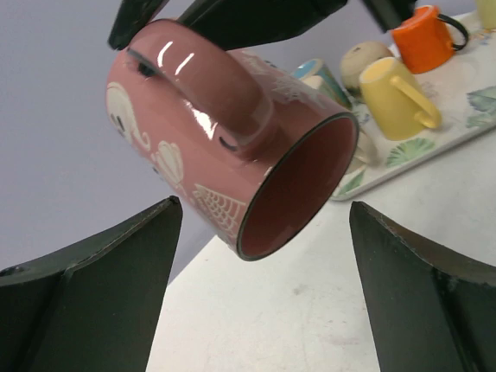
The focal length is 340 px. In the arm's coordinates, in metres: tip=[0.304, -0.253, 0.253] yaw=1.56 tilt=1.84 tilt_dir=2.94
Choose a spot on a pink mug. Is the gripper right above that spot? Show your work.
Pink mug: at (244, 140)
Going straight down, the gripper lands at: (263, 207)
Gap right in the picture: about 0.018 m (measured in the arm's xy plane; from this camera angle, the point appears left of the landing spot)
Gap up in the picture: about -0.015 m (measured in the arm's xy plane; from this camera angle, the point appears above the landing spot)
Picture right, in the arm's axes = (cos(yaw), sin(yaw)) = (cos(1.56), sin(1.56)) = (0.011, 1.000)
Picture up, in the arm's axes = (-sin(yaw), cos(yaw)) = (-1.000, 0.011)
Move = gap right * picture right + gap up * picture up = 0.018 * (0.011, 1.000) + (-0.015) * (-1.000, 0.011) = (0.015, 0.018) m
New position = tip + move = (0.304, -0.253) + (0.015, 0.018) = (0.319, -0.235) m
Distance to move = sqrt(0.015^2 + 0.018^2) = 0.023 m
Lined up (within 0.02 m)? 0.023 >= 0.02, so no
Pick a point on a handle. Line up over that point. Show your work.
Handle: at (429, 117)
Going straight down, the gripper lands at: (263, 207)
Gap right in the picture: about 0.124 m
Gap up in the picture: about 0.316 m
Picture right, in the arm's axes = (cos(yaw), sin(yaw)) = (cos(1.56), sin(1.56)) = (0.011, 1.000)
Picture up, in the arm's axes = (-sin(yaw), cos(yaw)) = (-1.000, 0.011)
Move = gap right * picture right + gap up * picture up = 0.124 * (0.011, 1.000) + 0.316 * (-1.000, 0.011) = (-0.315, 0.127) m
New position = tip + move = (0.304, -0.253) + (-0.315, 0.127) = (-0.011, -0.126) m
Distance to move = sqrt((-0.315)^2 + 0.127^2) = 0.340 m
Lined up to begin with (within 0.02 m)? 0.340 >= 0.02, so no
